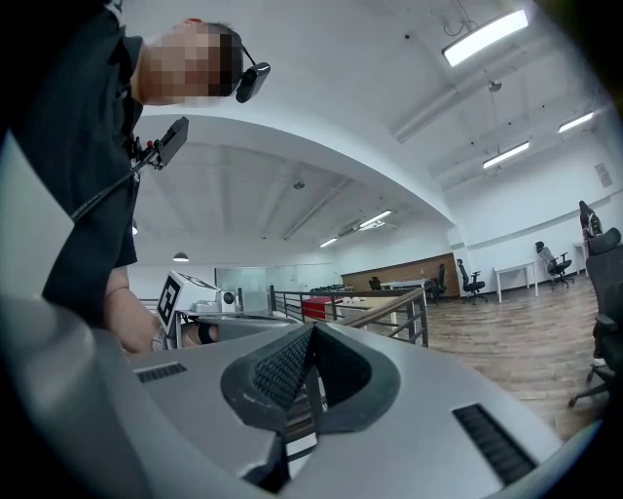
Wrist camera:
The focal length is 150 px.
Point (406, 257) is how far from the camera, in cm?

~471.7 cm.

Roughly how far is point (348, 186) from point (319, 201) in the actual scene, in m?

~0.979 m.

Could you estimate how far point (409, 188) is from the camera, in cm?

~154.0 cm.

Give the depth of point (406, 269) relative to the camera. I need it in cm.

~473.6 cm.

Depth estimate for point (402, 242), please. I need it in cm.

~482.6 cm.

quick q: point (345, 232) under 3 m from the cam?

No.

